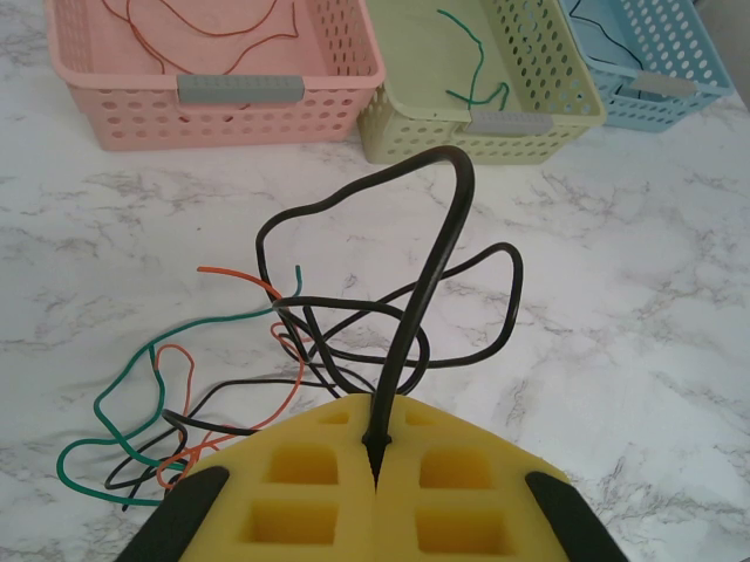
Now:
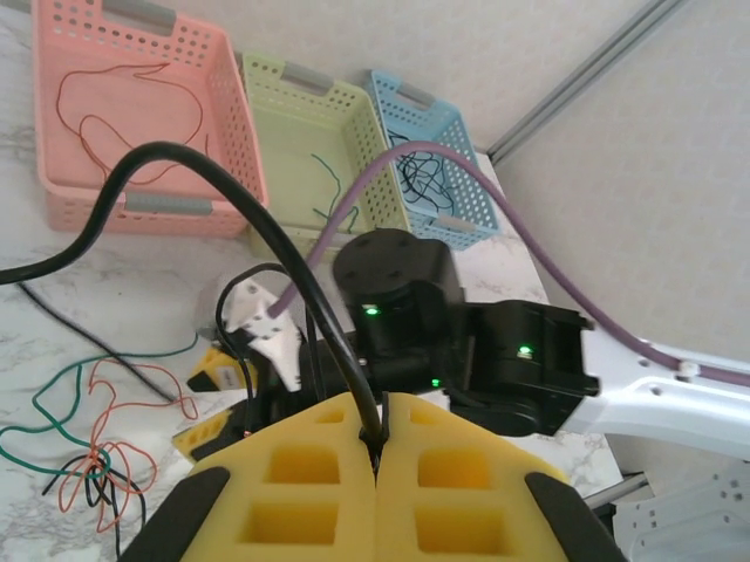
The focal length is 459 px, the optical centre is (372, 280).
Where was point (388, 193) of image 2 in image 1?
[556, 51]
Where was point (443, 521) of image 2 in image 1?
on the gripper
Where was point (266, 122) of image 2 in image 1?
out of view
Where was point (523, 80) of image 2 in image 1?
out of view
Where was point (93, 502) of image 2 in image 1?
hidden
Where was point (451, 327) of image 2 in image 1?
out of view
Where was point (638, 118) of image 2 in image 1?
out of view
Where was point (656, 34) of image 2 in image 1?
out of view
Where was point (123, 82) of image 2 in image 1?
out of view
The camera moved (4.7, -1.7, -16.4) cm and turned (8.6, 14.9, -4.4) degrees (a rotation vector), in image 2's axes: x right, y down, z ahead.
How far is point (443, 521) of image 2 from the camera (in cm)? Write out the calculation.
Match in image 1: it moves with the camera, so can't triangulate
Depth ≈ 6.0 cm
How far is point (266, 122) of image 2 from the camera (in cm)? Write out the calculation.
Match in image 1: out of view, so can't triangulate
Depth ≈ 68.3 cm
